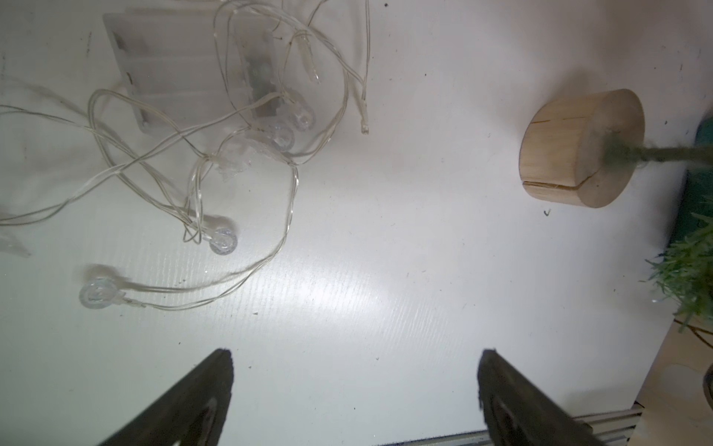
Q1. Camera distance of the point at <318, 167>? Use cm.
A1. 18.2 cm

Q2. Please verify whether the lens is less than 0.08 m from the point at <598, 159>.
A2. No

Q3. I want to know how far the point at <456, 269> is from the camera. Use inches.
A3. 9.9 in

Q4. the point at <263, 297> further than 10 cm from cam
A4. Yes

